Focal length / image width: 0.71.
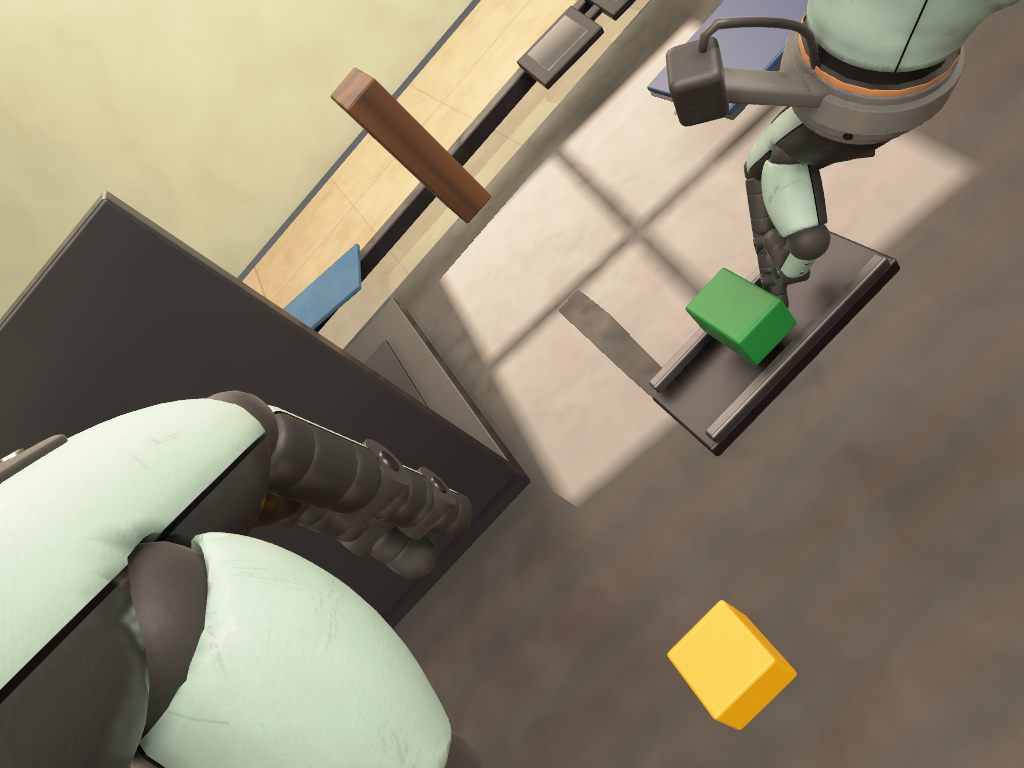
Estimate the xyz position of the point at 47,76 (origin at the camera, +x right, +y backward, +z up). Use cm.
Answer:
(-196.3, -310.0, 130.0)

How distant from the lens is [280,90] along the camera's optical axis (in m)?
3.483

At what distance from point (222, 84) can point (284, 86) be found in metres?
0.276

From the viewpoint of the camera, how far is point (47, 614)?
0.059 metres

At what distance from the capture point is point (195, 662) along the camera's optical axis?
0.068 metres

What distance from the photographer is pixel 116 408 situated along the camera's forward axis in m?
0.376

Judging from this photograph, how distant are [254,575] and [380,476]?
0.232 ft

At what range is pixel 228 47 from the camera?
130.47 inches

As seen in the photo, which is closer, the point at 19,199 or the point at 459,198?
the point at 459,198

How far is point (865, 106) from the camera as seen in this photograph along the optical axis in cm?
27.5

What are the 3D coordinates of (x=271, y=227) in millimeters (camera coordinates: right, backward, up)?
(-1236, -3770, 805)

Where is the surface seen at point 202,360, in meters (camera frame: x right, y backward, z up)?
(-0.161, -0.382, 0.012)

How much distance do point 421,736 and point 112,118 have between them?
384.2 centimetres

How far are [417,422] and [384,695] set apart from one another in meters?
0.381

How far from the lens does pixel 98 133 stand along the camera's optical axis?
3.271m

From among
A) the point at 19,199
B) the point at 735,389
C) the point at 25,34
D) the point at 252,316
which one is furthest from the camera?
the point at 19,199

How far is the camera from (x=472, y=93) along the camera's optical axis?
3.055 metres

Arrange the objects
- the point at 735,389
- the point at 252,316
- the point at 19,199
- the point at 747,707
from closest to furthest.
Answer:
1. the point at 747,707
2. the point at 252,316
3. the point at 735,389
4. the point at 19,199

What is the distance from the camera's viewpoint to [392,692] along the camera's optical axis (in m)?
0.079

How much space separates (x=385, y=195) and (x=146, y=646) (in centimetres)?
318.7

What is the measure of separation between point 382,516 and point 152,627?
86mm

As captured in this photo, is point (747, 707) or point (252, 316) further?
point (252, 316)

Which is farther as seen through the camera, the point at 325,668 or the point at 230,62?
the point at 230,62
